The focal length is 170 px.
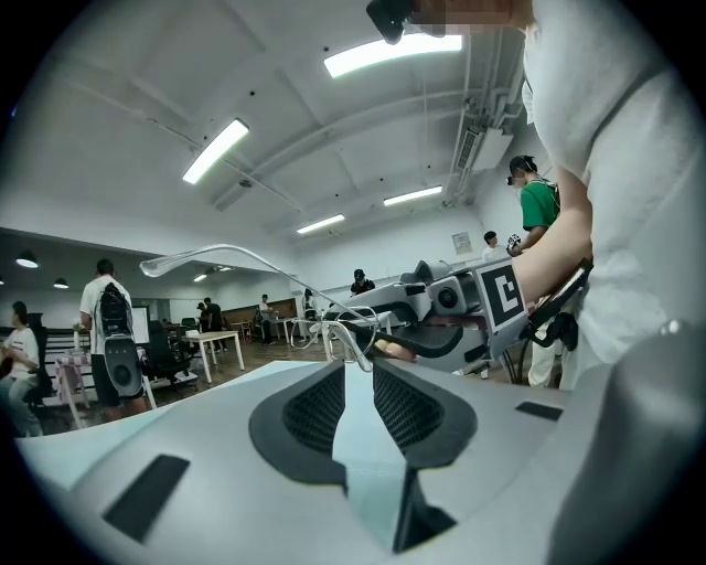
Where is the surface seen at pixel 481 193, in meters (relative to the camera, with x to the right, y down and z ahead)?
(3.185, -2.180, 3.376)

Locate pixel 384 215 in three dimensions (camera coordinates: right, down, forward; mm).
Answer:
(808, -1818, 4557)

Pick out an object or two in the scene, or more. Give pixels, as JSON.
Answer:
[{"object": "glasses", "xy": [166, 265]}]

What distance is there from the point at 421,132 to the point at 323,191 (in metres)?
2.307

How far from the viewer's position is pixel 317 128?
2.024 metres

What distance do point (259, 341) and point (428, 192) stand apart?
6.214 meters

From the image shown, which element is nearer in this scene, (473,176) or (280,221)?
(473,176)

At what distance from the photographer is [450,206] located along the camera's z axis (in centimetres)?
422.5

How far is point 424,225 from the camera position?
173.17 inches

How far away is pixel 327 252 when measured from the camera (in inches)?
201.22

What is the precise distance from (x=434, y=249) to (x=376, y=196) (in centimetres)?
209.0

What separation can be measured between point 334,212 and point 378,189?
1248 millimetres

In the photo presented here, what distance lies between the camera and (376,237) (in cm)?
473.9

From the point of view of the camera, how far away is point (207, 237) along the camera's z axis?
2593mm

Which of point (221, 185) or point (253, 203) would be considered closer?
point (221, 185)

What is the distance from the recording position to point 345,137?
6.912 feet

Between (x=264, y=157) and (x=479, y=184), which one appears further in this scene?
(x=479, y=184)

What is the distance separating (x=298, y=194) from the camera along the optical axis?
132.92 inches
